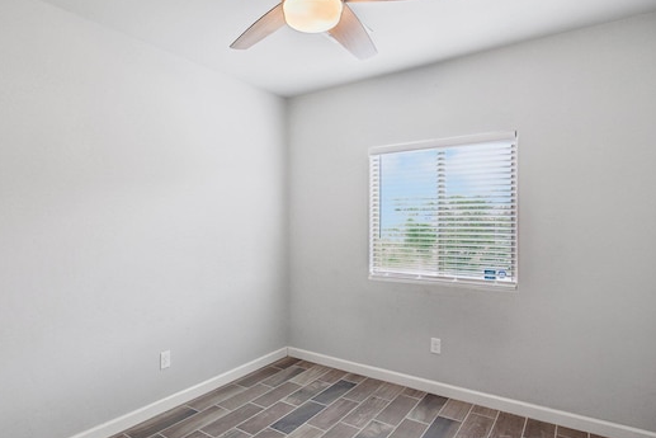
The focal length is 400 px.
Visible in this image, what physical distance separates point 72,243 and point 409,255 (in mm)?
2446

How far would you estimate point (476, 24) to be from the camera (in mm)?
2551

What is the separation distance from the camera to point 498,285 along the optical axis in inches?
115

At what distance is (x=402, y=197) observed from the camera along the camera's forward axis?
3.38 metres

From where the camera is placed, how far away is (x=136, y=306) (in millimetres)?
2638

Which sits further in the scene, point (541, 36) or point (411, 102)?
point (411, 102)

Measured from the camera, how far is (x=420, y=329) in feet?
10.7

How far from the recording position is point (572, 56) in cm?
265

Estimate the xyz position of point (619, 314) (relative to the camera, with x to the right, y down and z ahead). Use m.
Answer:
(1.79, 0.58, 2.55)

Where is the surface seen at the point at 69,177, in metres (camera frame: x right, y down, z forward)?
(-1.54, -0.25, 2.27)

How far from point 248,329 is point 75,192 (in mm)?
1881

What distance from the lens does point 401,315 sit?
334cm

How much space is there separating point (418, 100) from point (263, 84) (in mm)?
1383

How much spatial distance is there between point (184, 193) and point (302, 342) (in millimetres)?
1896

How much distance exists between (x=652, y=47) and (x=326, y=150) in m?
2.37

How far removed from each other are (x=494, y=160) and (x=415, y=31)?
1.08 meters

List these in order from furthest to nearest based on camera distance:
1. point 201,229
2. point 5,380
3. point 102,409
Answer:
point 201,229, point 102,409, point 5,380

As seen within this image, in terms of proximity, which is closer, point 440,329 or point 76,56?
point 76,56

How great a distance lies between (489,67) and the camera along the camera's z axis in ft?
9.67

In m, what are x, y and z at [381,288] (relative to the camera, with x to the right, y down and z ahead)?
(0.45, 0.60, 3.45)

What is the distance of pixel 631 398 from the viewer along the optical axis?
2.52 meters

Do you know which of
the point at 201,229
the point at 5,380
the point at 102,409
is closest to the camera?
the point at 5,380

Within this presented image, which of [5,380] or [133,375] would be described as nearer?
[5,380]
